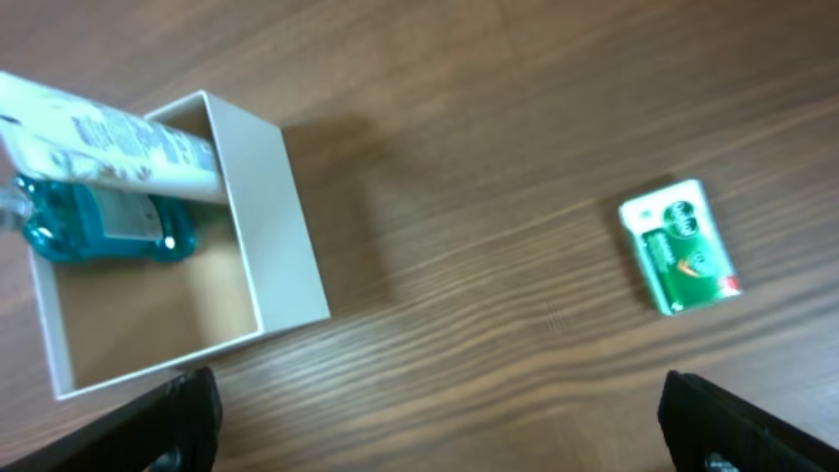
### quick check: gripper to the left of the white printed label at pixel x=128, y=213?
no

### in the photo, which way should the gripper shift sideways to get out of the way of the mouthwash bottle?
right

